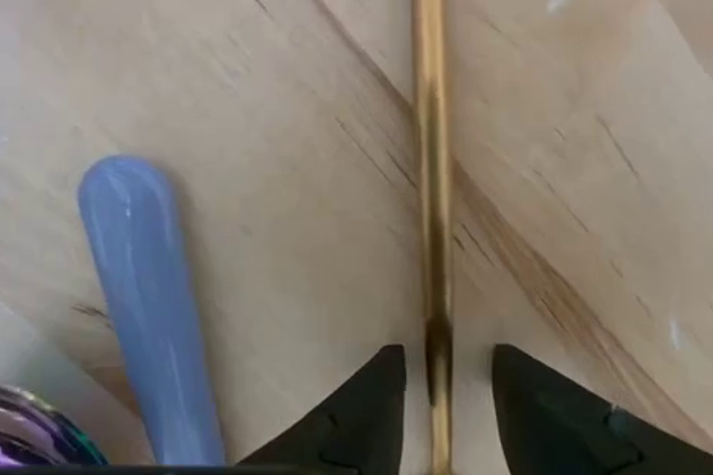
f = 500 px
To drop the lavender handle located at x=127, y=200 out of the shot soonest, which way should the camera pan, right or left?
right
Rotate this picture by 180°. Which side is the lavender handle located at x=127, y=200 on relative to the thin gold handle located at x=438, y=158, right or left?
right
